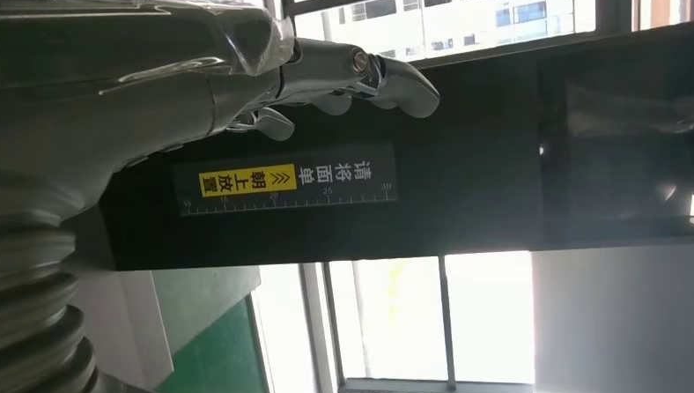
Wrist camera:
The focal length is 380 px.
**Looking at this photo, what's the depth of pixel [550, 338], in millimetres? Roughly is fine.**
around 1813 mm

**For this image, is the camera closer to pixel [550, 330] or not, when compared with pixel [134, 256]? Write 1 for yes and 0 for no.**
0

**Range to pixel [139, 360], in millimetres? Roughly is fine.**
around 378 mm

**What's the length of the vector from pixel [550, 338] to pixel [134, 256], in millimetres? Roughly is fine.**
around 1969 mm

